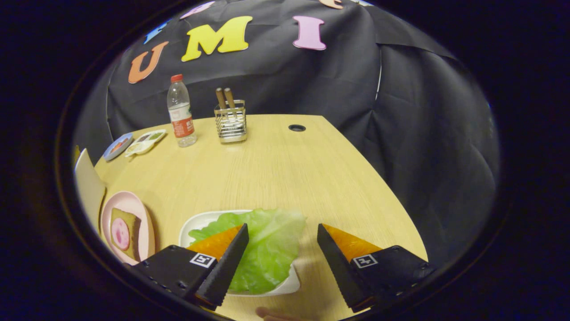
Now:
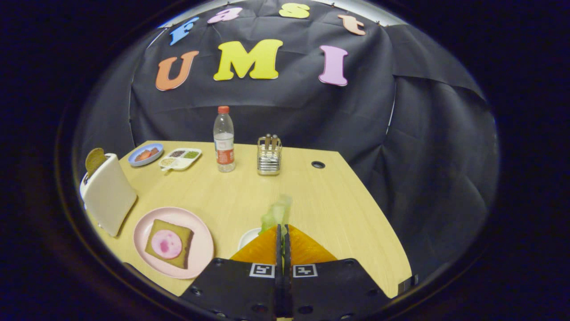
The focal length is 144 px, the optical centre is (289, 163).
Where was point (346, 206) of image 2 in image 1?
[336, 174]
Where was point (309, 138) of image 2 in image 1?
[288, 106]
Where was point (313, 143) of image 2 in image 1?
[293, 110]
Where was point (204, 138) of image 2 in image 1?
hidden
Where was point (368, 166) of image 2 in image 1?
[359, 131]
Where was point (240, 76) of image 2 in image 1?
[208, 52]
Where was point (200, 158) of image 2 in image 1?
[164, 138]
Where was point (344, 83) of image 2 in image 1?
[323, 47]
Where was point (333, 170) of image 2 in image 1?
[316, 132]
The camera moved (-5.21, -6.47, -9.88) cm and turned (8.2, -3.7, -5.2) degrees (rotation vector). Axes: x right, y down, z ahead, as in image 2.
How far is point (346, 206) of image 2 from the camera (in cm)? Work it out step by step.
Same point in image 1: (336, 174)
Lens distortion: too large to triangulate
Estimated depth ≈ 36.5 cm
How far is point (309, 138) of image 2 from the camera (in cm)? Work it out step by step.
Same point in image 1: (288, 106)
Lens distortion: too large to triangulate
Estimated depth ≈ 83.1 cm
